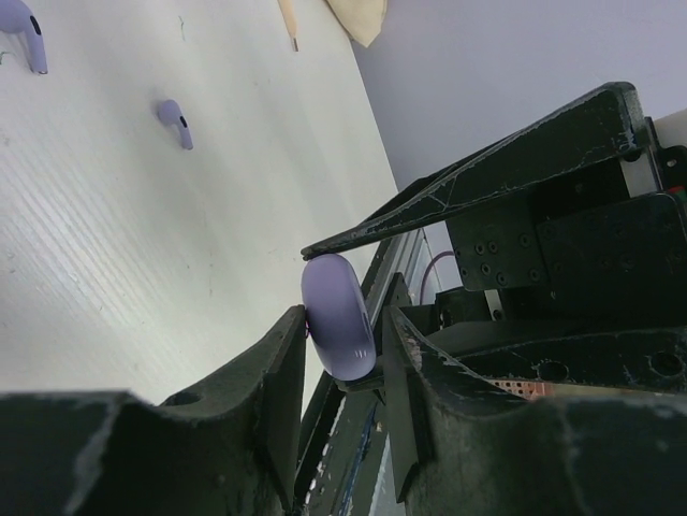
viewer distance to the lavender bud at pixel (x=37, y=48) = 19.2 cm
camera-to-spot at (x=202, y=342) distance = 27.0 cm
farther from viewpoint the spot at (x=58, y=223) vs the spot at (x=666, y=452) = the spot at (x=58, y=223)
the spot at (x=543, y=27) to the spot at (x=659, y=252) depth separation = 44.9 cm
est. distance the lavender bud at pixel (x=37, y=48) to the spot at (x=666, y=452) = 25.9 cm
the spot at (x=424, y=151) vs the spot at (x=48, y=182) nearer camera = the spot at (x=48, y=182)
